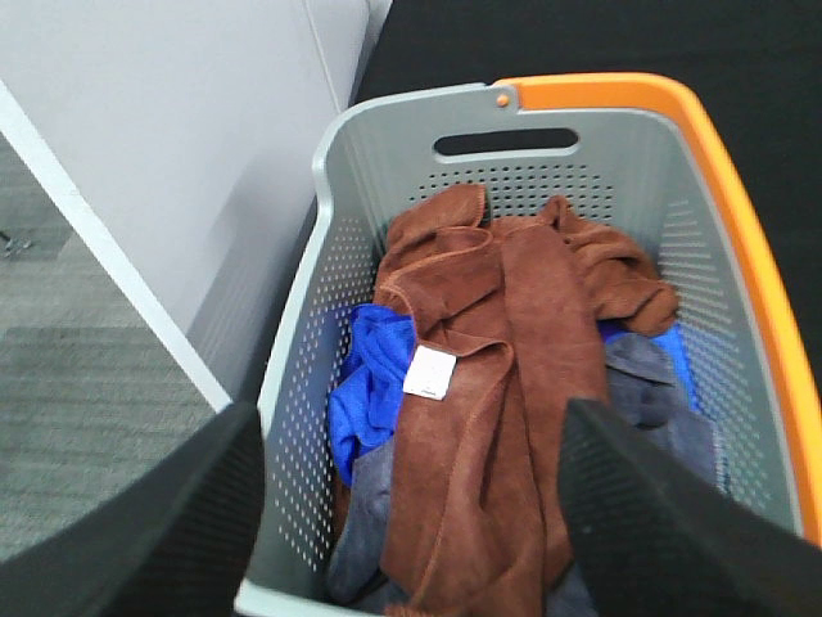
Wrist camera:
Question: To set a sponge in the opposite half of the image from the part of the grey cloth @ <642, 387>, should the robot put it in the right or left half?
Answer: left

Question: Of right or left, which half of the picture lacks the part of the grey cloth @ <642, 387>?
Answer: left

